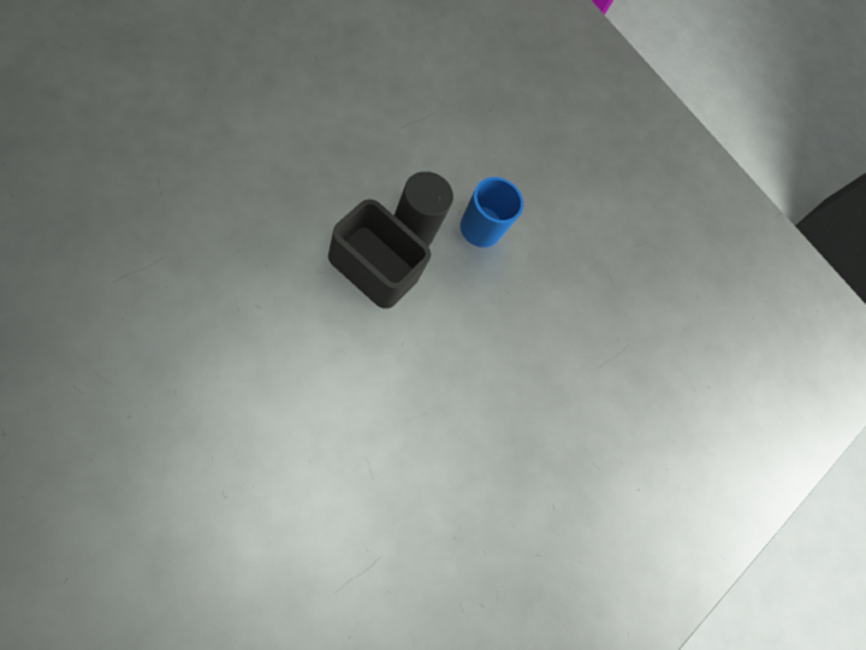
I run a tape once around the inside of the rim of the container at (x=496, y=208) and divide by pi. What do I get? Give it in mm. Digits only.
40

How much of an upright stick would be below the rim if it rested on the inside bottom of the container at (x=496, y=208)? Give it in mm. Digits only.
45

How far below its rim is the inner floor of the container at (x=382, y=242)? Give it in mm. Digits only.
42

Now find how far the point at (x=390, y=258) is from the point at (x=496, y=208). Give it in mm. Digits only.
115

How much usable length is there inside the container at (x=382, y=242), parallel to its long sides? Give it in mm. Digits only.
66

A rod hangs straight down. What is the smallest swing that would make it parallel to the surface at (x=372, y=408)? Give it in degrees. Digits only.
90

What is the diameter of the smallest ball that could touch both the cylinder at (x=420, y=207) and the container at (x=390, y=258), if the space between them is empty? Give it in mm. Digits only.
6

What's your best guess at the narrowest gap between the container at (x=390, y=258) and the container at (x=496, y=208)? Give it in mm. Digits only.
57

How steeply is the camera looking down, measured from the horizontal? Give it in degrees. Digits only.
66

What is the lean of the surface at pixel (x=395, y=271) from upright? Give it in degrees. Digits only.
90

